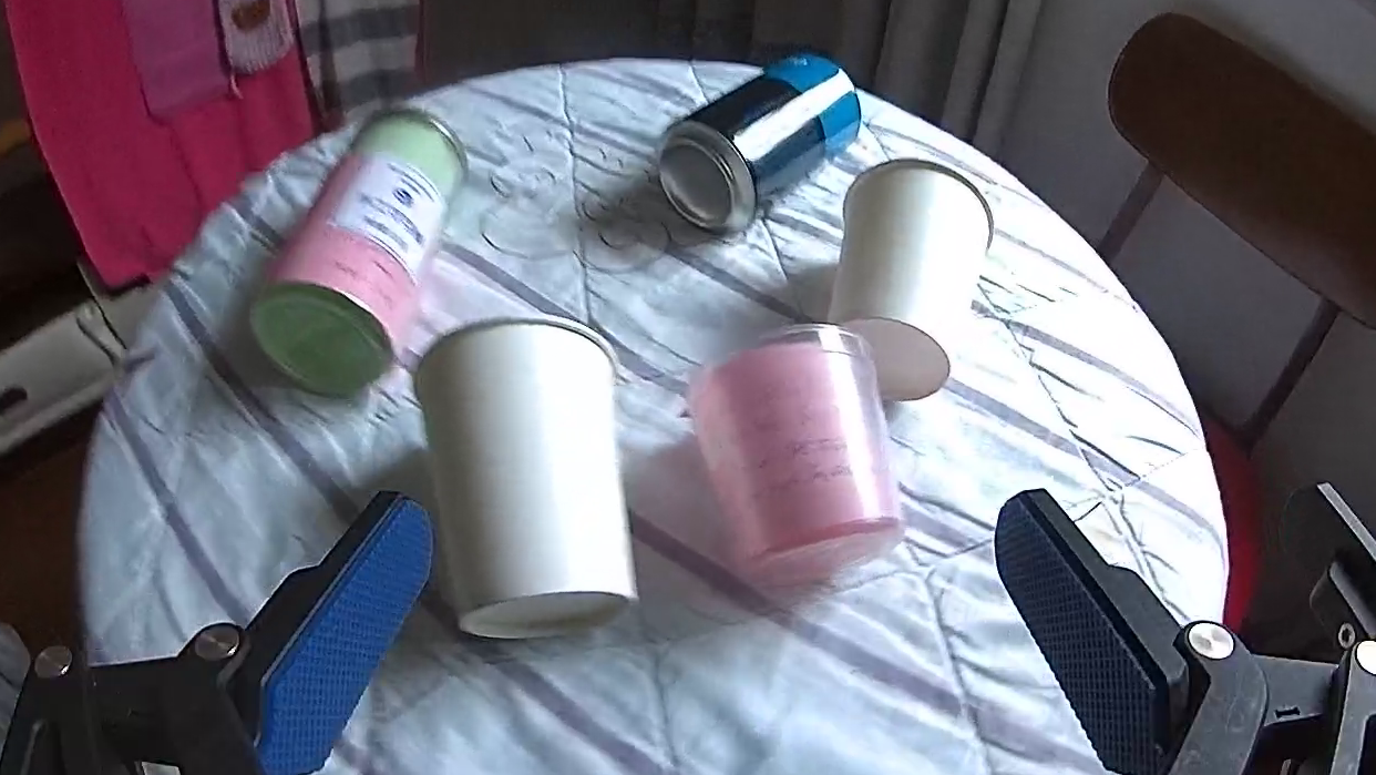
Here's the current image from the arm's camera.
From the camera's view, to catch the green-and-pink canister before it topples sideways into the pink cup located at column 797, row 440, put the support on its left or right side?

right

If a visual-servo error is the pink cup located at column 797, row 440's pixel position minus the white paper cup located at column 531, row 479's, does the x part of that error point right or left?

right

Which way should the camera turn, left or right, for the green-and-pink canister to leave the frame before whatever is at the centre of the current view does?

right

